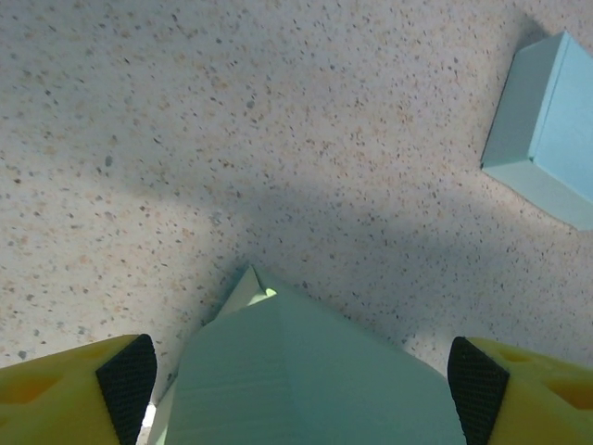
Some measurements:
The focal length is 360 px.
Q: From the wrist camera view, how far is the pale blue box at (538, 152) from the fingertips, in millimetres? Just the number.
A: 254
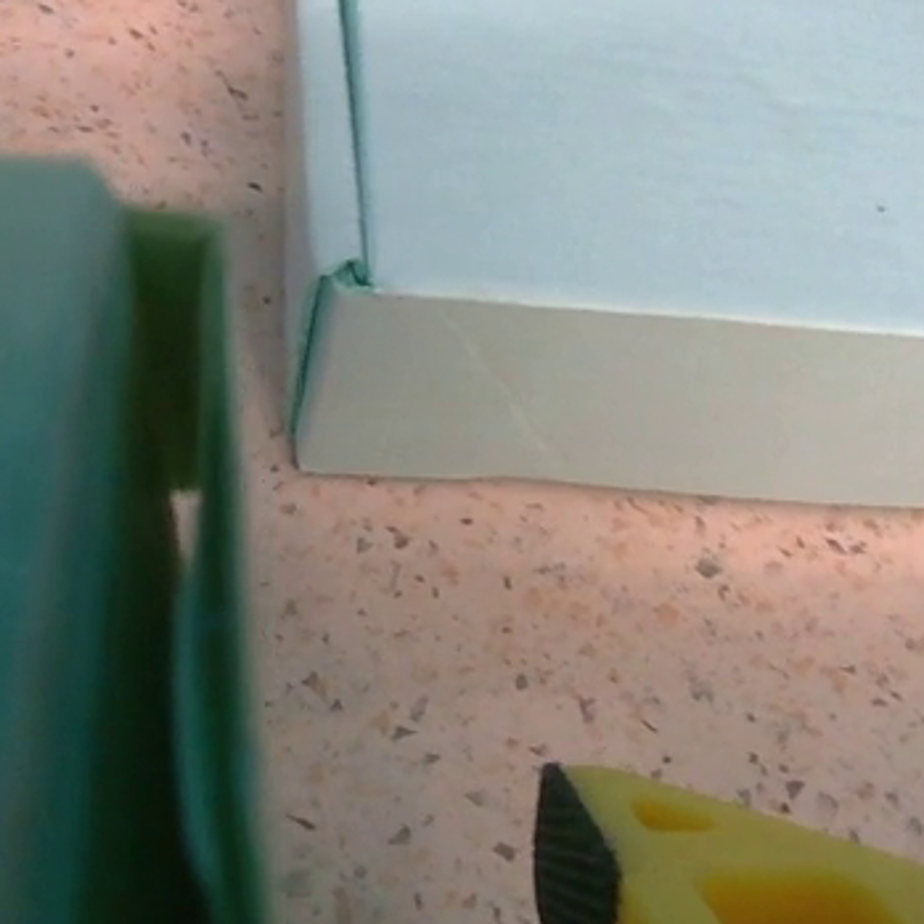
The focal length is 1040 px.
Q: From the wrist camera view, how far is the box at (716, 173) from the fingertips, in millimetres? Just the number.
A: 97
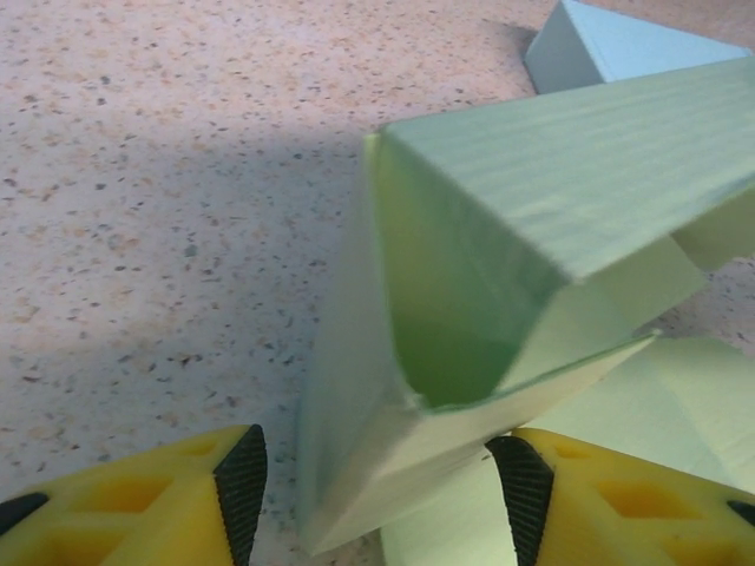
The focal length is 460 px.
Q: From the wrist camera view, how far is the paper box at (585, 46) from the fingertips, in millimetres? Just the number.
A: 237
